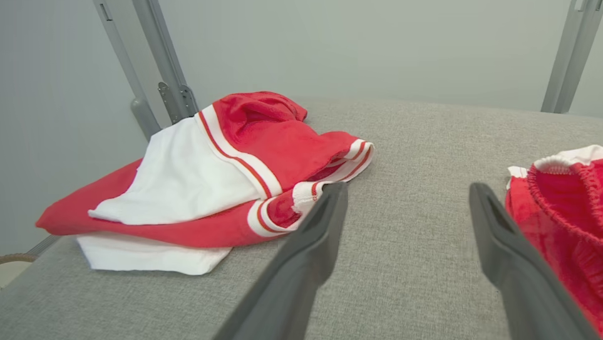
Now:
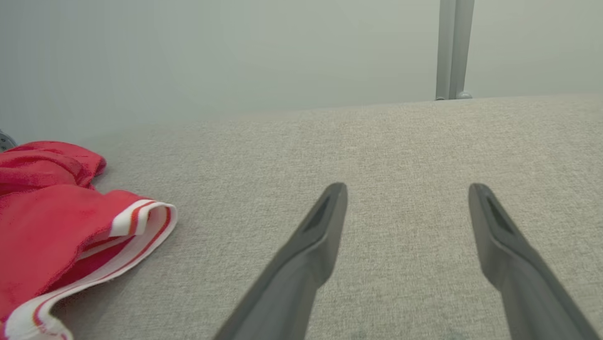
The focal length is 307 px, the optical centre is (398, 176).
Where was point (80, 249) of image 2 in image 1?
[330, 160]
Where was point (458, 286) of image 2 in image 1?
hidden
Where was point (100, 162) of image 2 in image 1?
[305, 113]
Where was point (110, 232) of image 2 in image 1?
[347, 153]
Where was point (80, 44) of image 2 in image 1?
[260, 27]
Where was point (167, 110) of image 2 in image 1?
[309, 89]
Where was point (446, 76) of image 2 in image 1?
[555, 95]
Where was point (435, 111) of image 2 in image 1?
[555, 120]
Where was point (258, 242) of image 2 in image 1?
[428, 184]
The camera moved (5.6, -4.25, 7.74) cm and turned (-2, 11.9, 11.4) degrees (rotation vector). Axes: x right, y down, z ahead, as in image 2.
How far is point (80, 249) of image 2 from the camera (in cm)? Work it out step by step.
Same point in image 1: (330, 160)
Lens distortion: too large to triangulate
Estimated depth: about 14.6 cm
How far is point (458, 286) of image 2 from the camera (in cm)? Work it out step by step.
Same point in image 1: hidden, so can't triangulate
Estimated depth: about 16.1 cm
